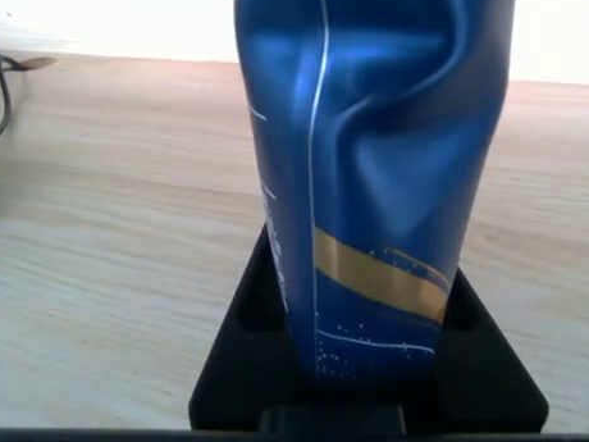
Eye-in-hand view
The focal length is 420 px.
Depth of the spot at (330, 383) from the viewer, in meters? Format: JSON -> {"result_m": 0.071}
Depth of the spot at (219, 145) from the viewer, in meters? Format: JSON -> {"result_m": 0.313}
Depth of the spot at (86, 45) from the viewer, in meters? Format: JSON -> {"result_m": 0.511}
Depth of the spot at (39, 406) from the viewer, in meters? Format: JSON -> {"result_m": 0.172}
